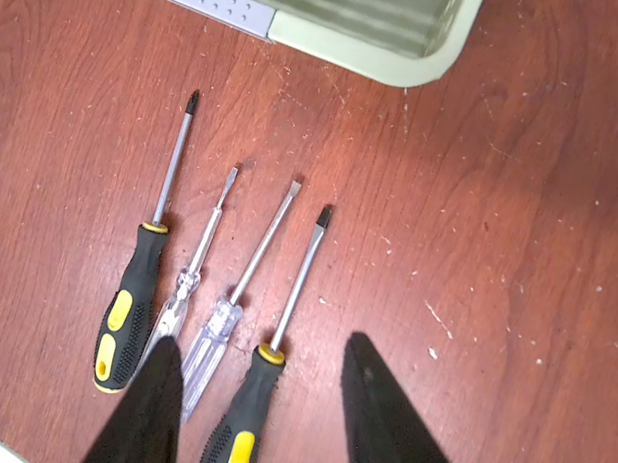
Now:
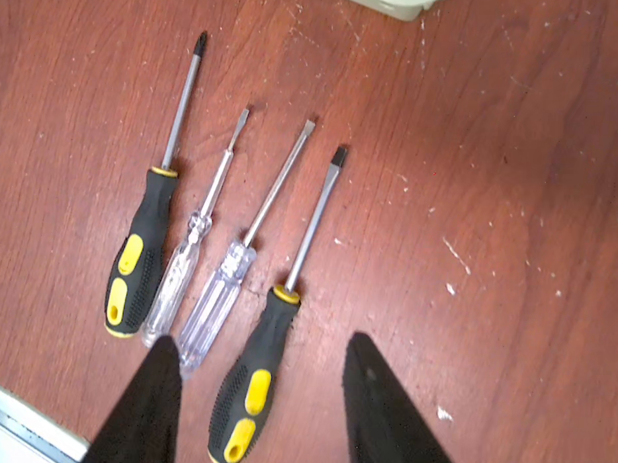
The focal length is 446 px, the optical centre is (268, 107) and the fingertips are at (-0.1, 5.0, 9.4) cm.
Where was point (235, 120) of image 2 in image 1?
[224, 177]
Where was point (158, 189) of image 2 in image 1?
[148, 245]
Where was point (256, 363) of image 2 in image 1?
[240, 424]
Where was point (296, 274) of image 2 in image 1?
[281, 334]
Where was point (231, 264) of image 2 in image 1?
[218, 323]
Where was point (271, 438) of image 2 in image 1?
out of view
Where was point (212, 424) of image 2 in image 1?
out of view
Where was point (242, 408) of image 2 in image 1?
out of view
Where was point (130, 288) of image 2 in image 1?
[118, 343]
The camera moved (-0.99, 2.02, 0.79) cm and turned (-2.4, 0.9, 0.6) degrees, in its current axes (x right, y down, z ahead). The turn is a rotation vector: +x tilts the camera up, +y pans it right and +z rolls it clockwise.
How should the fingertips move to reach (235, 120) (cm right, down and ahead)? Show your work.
Same point in image 1: (224, 177)
Lens distortion: small, but non-square pixels can throw off triangulation
Depth by eye ≈ 24.3 cm
Right of the camera = (x - centre x) * depth / focal length = (235 - 268) * 24.3 / 446 = -1.8 cm
Down from the camera = (y - centre y) * depth / focal length = (120 - 107) * 24.3 / 446 = 0.7 cm
Offset = (right, down, depth) - fingertips = (-1.8, 0.7, 24.3) - (-0.1, 5.0, 9.4) = (-1.7, -4.3, 14.9) cm
If I closed now, would that point be between the fingertips? no
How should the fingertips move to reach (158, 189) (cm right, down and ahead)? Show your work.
Same point in image 1: (148, 245)
Lens distortion: small, but non-square pixels can throw off triangulation
Depth by eye ≈ 23.5 cm
Right of the camera ≈ -5.8 cm
Down from the camera ≈ 4.0 cm
Offset = (right, down, depth) - fingertips = (-5.8, 4.0, 23.5) - (-0.1, 5.0, 9.4) = (-5.7, -1.0, 14.1) cm
If I closed now, would that point be between the fingertips? no
